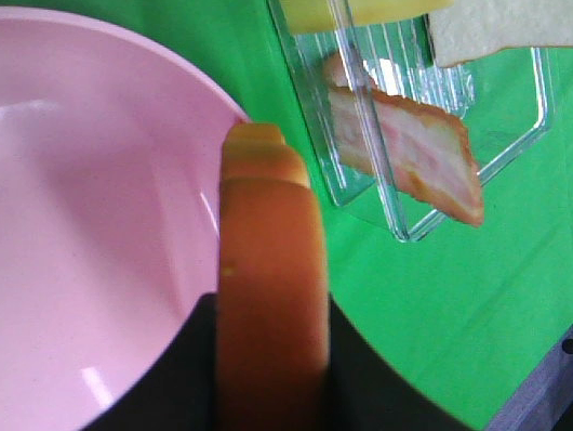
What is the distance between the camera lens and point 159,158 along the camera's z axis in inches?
7.85

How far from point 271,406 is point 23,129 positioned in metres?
0.133

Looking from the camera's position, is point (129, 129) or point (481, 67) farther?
point (481, 67)

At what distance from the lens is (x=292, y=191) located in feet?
0.302

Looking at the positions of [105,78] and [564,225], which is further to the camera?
[564,225]

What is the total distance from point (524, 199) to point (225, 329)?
36.6 centimetres

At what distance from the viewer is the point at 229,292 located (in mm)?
83

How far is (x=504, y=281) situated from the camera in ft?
1.313

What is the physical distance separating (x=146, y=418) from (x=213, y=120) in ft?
0.446

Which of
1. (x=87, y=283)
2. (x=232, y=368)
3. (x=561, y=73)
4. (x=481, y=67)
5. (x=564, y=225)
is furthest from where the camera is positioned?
(x=564, y=225)

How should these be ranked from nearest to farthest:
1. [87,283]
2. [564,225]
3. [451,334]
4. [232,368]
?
[232,368] < [87,283] < [451,334] < [564,225]

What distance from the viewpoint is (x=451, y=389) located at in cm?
38.1

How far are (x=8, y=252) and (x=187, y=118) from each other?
76mm

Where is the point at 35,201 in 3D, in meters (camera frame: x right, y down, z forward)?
(-0.086, -0.005, 0.179)

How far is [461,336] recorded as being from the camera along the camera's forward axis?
0.377 meters

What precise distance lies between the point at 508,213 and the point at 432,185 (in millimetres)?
210

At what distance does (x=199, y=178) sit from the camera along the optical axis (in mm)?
205

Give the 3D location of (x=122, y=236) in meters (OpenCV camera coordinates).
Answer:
(-0.062, 0.008, 0.200)

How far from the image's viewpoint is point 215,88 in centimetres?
18.5

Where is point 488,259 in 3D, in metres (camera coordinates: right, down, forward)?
(0.140, 0.030, 0.382)

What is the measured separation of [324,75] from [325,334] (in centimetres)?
16.5

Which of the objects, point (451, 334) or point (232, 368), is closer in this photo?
point (232, 368)

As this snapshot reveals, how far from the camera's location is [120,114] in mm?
184
